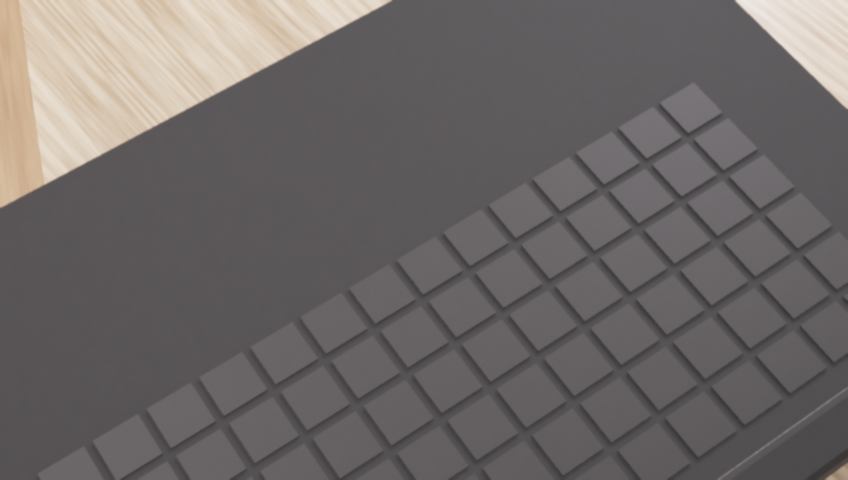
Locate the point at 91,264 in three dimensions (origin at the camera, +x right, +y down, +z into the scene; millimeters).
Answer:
(-112, 8, 448)

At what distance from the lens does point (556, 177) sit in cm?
46.4

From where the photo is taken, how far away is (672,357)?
42.9 cm

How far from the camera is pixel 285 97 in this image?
0.48 m

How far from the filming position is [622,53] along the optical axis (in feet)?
1.61

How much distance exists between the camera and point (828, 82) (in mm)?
502

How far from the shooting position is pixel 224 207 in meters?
0.46

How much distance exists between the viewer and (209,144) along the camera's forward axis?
0.47 meters

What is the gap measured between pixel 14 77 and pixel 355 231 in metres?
0.15

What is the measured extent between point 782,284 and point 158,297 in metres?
0.21

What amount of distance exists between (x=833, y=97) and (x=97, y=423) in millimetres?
281

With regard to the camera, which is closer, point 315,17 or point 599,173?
point 599,173

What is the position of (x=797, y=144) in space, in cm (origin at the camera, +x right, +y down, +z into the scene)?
(13.2, -3.4, 47.2)

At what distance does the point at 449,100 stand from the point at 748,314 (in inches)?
5.13

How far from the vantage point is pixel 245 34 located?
0.51m

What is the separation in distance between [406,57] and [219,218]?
9.4 centimetres

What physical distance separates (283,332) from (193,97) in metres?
0.11

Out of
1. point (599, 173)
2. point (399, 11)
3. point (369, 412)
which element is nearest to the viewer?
point (369, 412)

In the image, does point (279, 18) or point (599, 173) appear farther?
point (279, 18)

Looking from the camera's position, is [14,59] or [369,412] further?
[14,59]

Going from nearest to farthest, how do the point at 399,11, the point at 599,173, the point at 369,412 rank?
the point at 369,412 < the point at 599,173 < the point at 399,11

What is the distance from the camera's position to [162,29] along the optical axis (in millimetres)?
515

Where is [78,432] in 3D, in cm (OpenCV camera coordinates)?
(-10.8, 6.0, 41.8)
